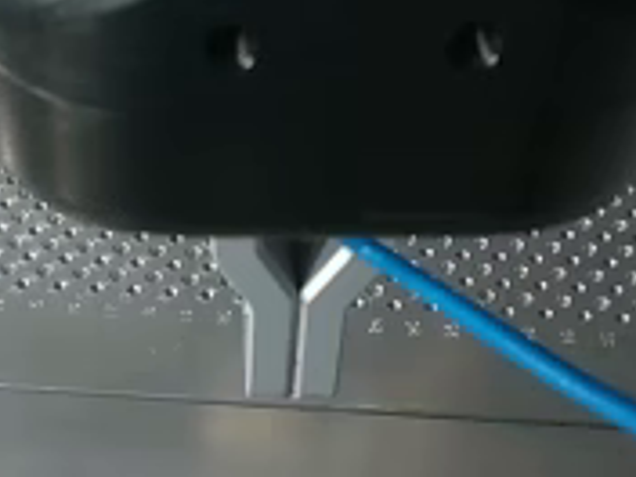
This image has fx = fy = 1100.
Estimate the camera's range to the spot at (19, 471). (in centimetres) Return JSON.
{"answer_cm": 49.5}
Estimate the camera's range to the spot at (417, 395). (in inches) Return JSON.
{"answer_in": 21.7}
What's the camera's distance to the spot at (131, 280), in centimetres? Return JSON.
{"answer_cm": 58.6}
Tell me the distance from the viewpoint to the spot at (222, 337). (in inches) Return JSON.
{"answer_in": 22.2}
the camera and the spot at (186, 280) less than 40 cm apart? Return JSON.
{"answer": false}
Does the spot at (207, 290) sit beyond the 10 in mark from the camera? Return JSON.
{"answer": true}
